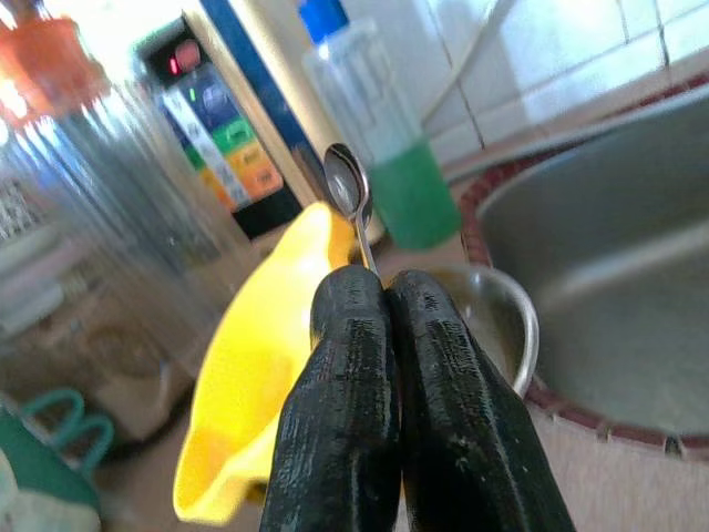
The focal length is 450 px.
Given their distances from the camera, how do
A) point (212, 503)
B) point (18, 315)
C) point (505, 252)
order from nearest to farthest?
point (212, 503)
point (18, 315)
point (505, 252)

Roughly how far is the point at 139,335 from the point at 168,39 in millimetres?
206

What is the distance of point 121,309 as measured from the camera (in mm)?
286

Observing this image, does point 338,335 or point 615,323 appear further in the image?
point 615,323

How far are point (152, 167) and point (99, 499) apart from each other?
204 millimetres

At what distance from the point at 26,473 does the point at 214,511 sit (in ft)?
0.410

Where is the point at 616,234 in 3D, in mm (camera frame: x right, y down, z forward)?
(248, -31, 424)

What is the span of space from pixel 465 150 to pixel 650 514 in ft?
1.345

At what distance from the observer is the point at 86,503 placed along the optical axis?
244mm

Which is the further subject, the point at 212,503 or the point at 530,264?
the point at 530,264

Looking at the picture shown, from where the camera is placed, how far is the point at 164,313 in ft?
0.965

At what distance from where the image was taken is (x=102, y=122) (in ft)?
0.861

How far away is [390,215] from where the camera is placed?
0.348 meters

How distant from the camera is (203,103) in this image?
325mm

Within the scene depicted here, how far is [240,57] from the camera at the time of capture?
0.306 m

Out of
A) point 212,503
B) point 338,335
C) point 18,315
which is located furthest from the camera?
point 18,315

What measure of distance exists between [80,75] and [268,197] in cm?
14.6

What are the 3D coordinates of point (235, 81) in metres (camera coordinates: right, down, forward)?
(-0.089, -0.133, 0.315)

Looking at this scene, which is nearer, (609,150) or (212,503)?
(212,503)

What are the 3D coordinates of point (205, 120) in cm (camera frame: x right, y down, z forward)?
(-11.7, -11.0, 33.1)

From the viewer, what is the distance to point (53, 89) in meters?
0.248

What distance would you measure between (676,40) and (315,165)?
0.376 metres

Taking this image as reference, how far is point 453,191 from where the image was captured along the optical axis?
429 millimetres
